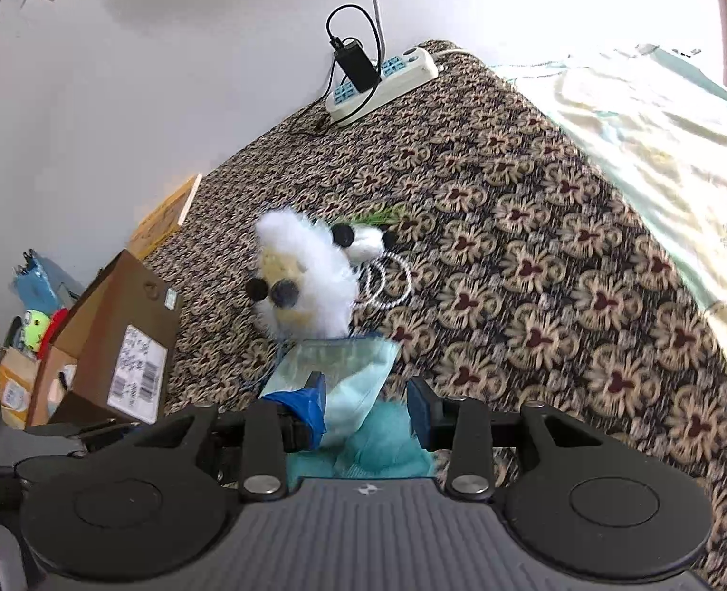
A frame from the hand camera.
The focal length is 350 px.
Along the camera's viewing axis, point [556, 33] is 50.3cm out.
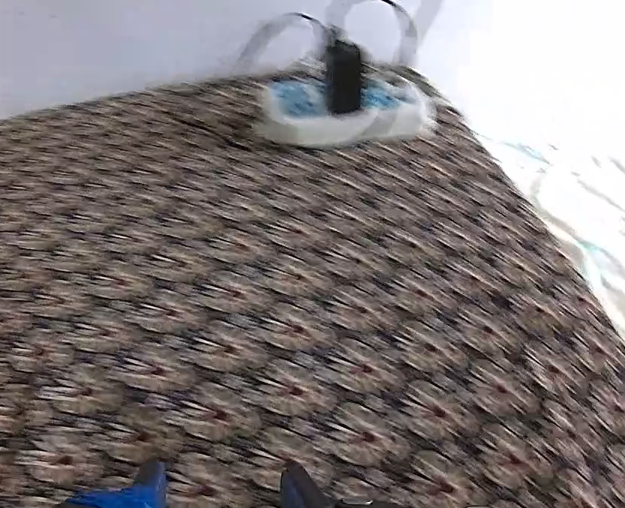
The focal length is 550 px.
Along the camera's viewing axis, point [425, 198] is 50.1cm out.
